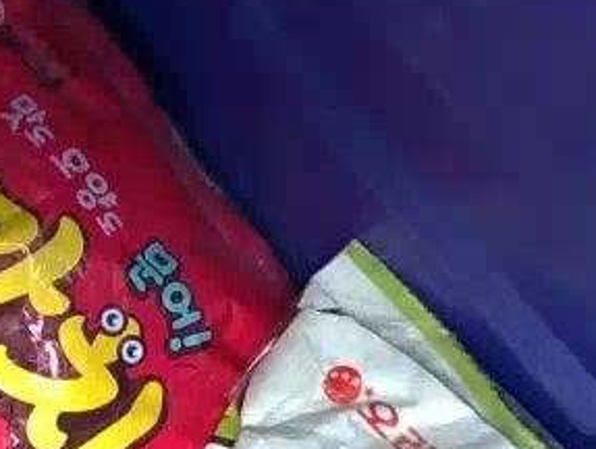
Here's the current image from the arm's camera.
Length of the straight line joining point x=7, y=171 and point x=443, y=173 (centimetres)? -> I'd say 11 centimetres.
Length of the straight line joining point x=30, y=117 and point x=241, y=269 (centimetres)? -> I'd say 7 centimetres.
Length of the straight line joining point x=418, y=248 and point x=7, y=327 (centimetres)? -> I'd say 10 centimetres.
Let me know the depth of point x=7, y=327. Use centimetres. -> I'd say 19 centimetres.
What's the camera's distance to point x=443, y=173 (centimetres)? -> Roughly 19 centimetres.
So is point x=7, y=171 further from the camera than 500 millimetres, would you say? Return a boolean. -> False
